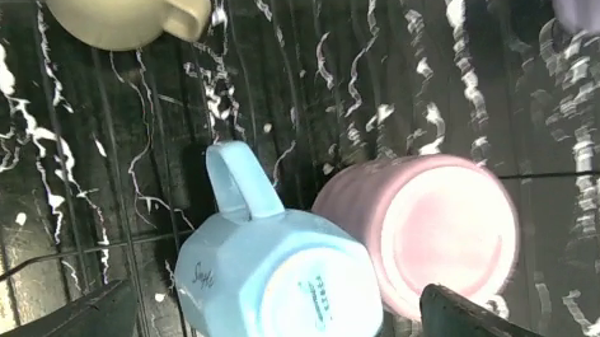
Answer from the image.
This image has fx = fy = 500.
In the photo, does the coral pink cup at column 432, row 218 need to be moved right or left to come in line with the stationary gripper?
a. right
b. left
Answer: b
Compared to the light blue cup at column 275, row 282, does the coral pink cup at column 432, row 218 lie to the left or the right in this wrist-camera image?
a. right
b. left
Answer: a
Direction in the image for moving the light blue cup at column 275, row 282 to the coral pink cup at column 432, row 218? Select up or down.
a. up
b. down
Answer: a
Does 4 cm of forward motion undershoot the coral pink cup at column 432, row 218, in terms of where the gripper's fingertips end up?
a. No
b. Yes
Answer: b
